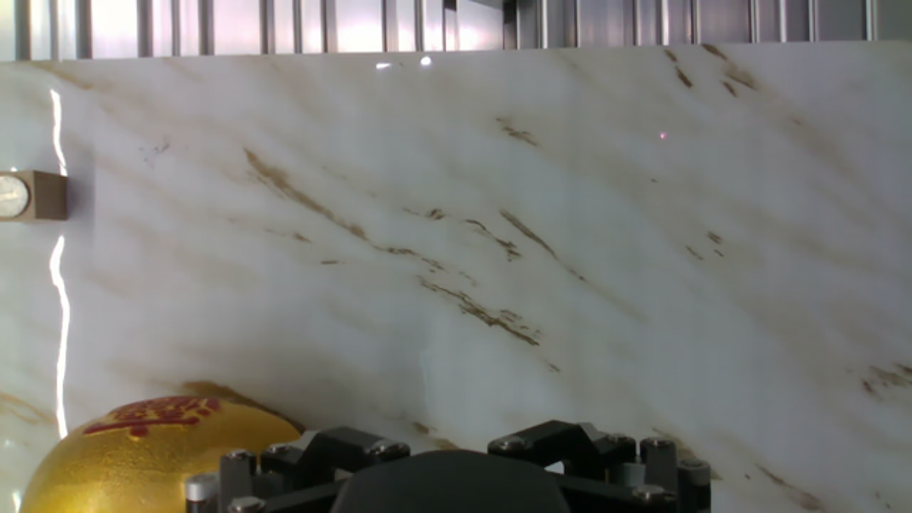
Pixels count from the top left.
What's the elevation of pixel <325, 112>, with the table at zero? About 0.0 cm.
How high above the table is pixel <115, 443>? About 9.8 cm.
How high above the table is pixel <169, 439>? About 9.5 cm.
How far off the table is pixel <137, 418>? About 8.1 cm.
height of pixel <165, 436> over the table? About 9.3 cm.
